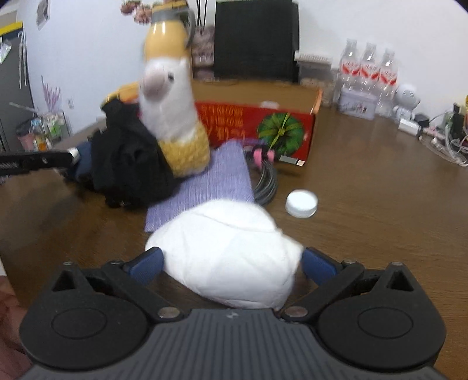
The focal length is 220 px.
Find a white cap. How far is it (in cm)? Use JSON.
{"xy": [301, 203], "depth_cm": 19.4}
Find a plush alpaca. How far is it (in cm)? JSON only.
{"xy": [173, 102], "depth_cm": 16.4}
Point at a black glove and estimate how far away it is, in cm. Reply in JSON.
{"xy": [129, 164], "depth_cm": 16.5}
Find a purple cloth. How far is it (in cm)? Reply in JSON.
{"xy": [211, 181], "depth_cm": 20.7}
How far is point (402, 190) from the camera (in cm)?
22.5
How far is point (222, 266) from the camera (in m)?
0.12
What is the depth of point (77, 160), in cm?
21.4
